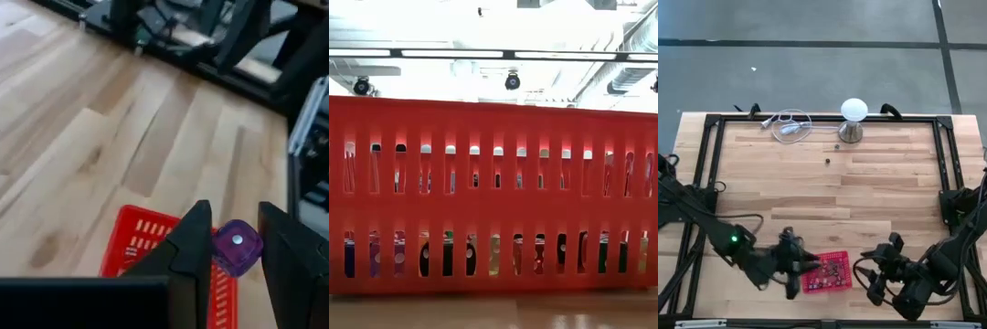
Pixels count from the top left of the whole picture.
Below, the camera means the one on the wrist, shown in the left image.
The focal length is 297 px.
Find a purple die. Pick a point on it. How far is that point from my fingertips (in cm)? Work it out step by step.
Where the fingertips would meet: at (232, 218), depth ≈ 11.0 cm
Purple die: at (237, 248), depth ≈ 9.2 cm
Ahead = object depth - fingertip depth = 9.2 - 11.0 = -1.8 cm
Right of the fingertips ≈ 0.0 cm
Down from the fingertips ≈ 0.6 cm
Total distance = sqrt(ahead^2 + right^2 + down^2) = sqrt((-1.8)^2 + 0.0^2 + 0.6^2) = 1.9 cm
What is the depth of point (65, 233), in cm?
28.9
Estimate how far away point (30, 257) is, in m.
0.265
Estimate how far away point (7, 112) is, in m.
0.358
